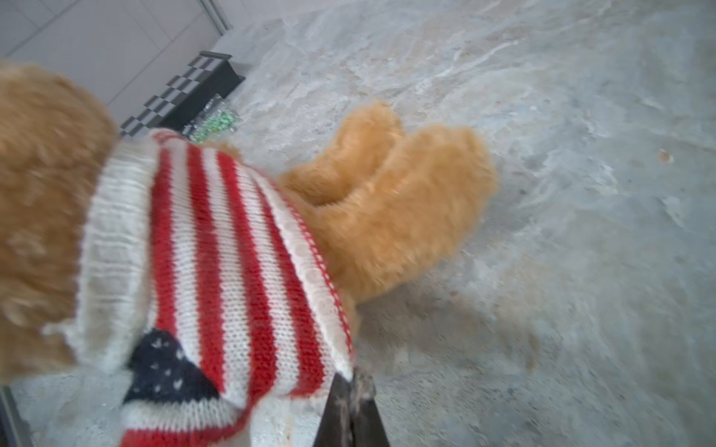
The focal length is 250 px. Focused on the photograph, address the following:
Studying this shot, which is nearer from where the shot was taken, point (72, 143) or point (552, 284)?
point (72, 143)

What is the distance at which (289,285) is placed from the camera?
8.9 centimetres

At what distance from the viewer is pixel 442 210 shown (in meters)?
0.137

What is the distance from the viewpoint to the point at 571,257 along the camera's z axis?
16.4cm

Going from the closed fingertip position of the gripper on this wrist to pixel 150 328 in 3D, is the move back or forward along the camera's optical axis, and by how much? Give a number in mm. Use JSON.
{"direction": "back", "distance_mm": 19}

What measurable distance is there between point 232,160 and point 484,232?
177 millimetres

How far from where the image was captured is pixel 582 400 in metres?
0.133

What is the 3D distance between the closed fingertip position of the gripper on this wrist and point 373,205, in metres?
0.081

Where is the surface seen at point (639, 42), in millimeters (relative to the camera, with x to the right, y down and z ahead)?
(258, -163, 221)

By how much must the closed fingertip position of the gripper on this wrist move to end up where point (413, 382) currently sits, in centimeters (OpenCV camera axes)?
(4.5, 3.5, 6.7)

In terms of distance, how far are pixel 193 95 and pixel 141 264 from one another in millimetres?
459

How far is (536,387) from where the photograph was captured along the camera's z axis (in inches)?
5.56

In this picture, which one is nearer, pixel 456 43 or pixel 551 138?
pixel 551 138

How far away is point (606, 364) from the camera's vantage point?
0.447 ft

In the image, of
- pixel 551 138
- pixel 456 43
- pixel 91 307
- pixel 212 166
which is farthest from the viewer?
pixel 456 43

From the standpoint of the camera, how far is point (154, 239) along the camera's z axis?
3.11 inches

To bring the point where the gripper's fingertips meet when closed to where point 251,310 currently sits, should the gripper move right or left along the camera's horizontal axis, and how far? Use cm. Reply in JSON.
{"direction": "left", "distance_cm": 2.9}

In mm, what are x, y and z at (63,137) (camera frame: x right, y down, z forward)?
(-84, -29, 75)

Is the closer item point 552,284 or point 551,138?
point 552,284

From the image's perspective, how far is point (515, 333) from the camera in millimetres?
155

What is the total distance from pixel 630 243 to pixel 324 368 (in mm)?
203

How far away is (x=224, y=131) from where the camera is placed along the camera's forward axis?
39.5 cm

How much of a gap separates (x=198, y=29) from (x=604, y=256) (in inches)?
34.70

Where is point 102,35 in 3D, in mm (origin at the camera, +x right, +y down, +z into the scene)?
(-488, -391, 509)

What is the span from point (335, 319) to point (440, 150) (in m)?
0.105

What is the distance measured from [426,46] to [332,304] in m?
0.363

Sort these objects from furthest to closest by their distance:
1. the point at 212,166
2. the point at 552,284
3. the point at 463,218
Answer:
the point at 552,284
the point at 463,218
the point at 212,166
